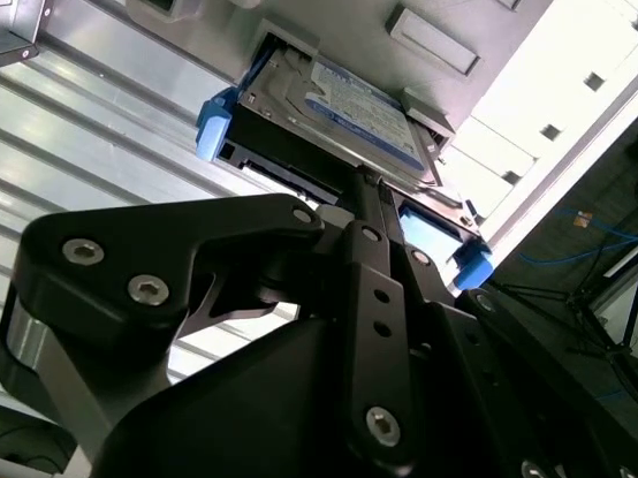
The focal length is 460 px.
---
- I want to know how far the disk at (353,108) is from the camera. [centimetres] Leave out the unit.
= 21.1
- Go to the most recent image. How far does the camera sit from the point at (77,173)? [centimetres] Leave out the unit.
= 33.4
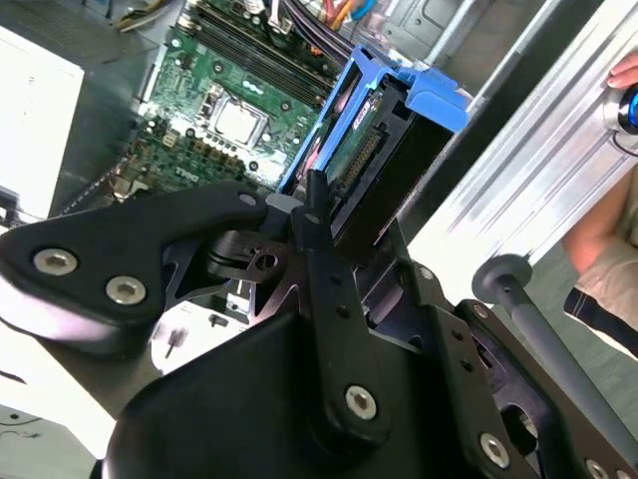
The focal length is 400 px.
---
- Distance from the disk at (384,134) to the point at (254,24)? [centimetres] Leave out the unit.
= 29.2
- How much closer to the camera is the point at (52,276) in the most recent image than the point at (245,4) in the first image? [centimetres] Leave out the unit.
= 8.1
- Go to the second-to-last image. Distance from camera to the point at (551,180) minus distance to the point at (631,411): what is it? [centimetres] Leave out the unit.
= -134.7
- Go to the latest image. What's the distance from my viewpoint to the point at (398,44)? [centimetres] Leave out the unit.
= 38.8
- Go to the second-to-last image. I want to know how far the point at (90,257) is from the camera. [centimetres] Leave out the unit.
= 7.5
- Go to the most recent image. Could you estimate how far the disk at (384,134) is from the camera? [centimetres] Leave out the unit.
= 12.8
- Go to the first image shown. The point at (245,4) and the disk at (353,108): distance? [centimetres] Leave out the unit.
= 7.9
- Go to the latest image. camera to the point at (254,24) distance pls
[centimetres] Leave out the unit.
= 35.8
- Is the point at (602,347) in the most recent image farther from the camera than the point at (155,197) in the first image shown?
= Yes
